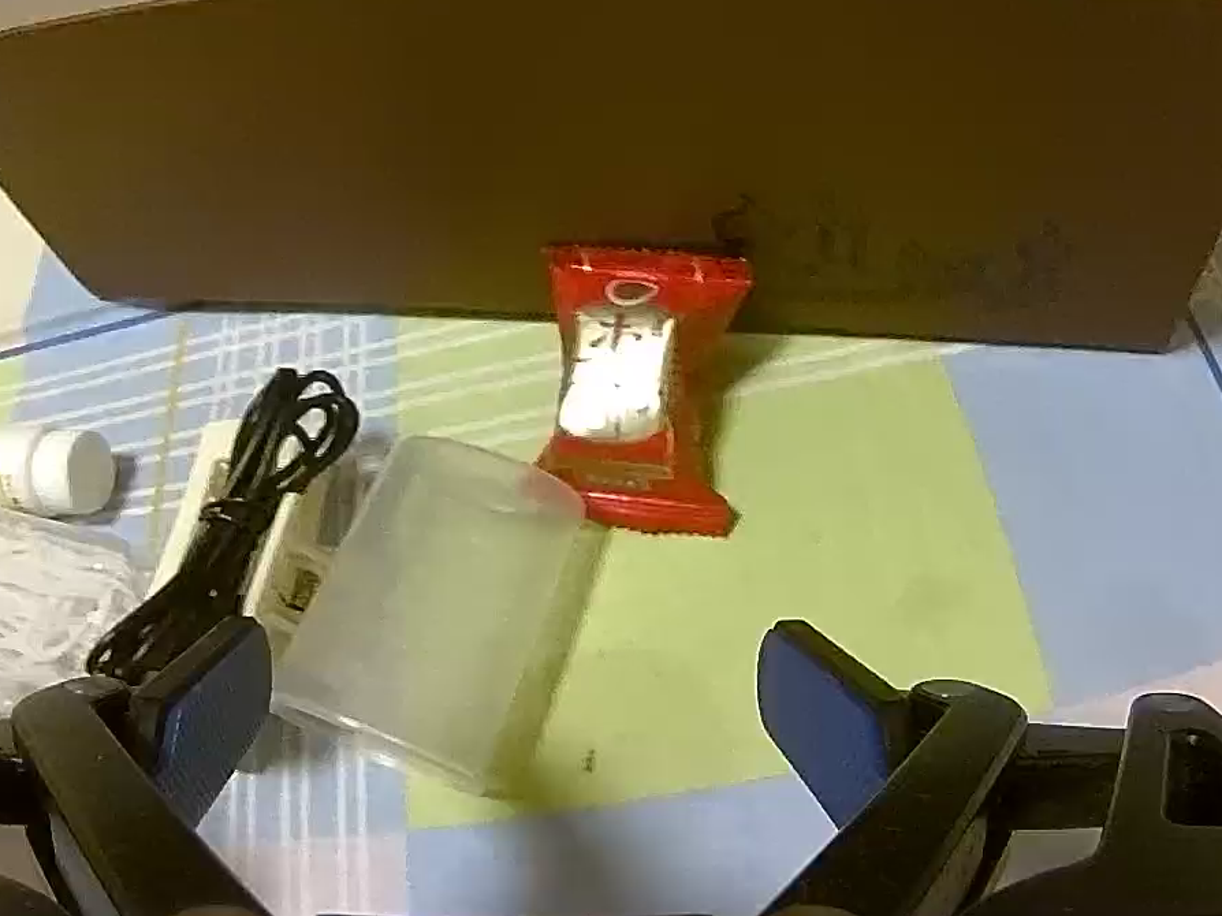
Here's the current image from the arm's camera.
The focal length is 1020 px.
> Looking at the brown box near column 626, row 144 and the frosted plastic case near column 433, row 610, which would measure shorter in length if you took a ruler to it?
[A] the frosted plastic case
[B] the brown box
[A] the frosted plastic case
> Going by the image alone, is the white pill bottle near column 37, row 469 on the right or the left of the brown box near column 626, row 144?
[A] right
[B] left
[B] left
> Horizontal direction for moving the frosted plastic case near column 433, row 610 to the brown box near column 626, row 144? (left/right)
[A] right
[B] left
[A] right
> If the red candy packet near column 633, row 388 stays put, which way does the white pill bottle near column 37, row 469 go to reach it, right or left?
[A] left
[B] right
[B] right
> Toward the brown box near column 626, row 144 in the image: is the red candy packet near column 633, row 388 moved up or down?
[A] up
[B] down
[A] up
> From the brown box near column 626, row 144, is the white pill bottle near column 37, row 469 down or up in the frame?
[A] down
[B] up
[A] down
> On the screen, which way vertically is the frosted plastic case near column 433, row 610 from the red candy packet near column 633, row 388? Up or down?
[A] up
[B] down
[B] down
